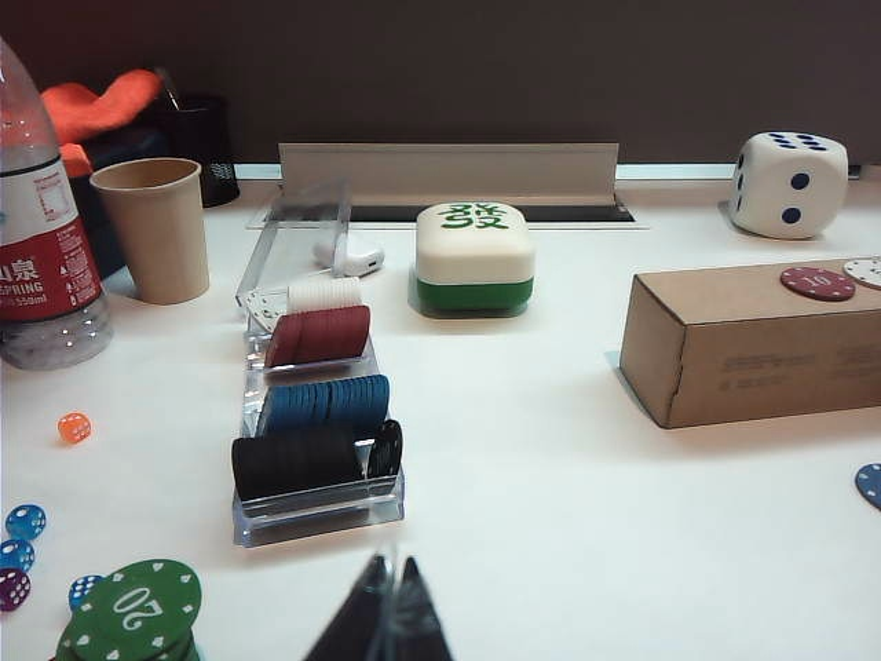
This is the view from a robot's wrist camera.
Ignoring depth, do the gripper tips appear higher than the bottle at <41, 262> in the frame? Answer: No.
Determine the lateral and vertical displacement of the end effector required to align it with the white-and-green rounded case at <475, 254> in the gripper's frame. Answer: Right by 2.2 centimetres, then down by 8.3 centimetres.
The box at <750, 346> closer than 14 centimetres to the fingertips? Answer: No.
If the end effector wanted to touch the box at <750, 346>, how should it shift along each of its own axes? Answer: Right by 16.6 centimetres, then down by 8.9 centimetres, then forward by 22.5 centimetres.
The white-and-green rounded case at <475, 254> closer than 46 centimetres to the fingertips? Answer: Yes.
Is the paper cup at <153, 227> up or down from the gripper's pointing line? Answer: Down.
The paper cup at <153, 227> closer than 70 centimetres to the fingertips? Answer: Yes.
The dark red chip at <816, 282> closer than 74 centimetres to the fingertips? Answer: Yes.
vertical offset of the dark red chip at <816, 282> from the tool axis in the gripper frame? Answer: Down by 6.9 centimetres.
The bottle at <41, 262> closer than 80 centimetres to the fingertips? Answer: Yes.
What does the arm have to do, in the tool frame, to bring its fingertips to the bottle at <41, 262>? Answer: Left by 23.5 centimetres, then down by 6.4 centimetres, then forward by 27.6 centimetres.
